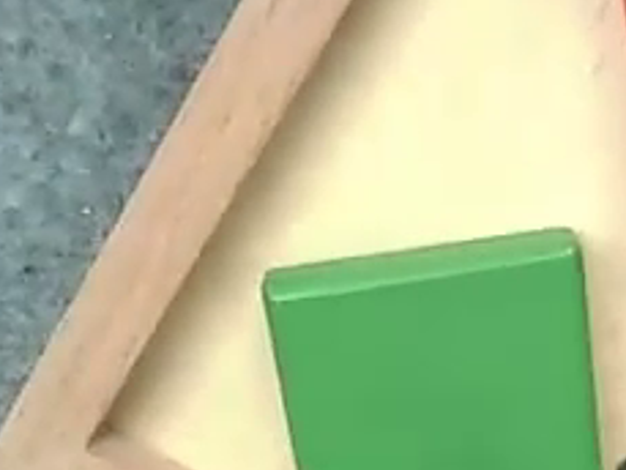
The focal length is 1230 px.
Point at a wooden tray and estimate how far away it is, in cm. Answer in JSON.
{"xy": [189, 181], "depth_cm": 13.5}
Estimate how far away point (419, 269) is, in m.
0.133
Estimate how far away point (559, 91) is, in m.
0.135
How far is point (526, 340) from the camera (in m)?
0.135
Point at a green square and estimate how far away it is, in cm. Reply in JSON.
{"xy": [438, 386], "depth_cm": 13.8}
